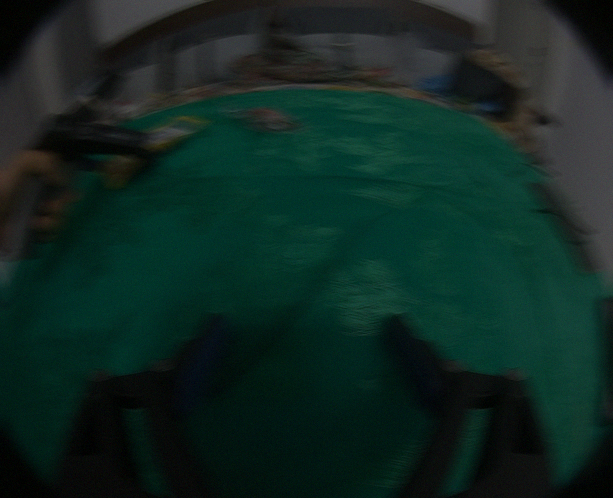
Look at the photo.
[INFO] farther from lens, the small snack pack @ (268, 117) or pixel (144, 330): small snack pack @ (268, 117)
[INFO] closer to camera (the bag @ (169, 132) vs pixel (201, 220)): pixel (201, 220)
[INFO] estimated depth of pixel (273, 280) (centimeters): 13.2
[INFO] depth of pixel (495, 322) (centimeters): 10.8
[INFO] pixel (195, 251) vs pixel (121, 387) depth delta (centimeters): 9.2
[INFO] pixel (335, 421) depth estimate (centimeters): 8.6
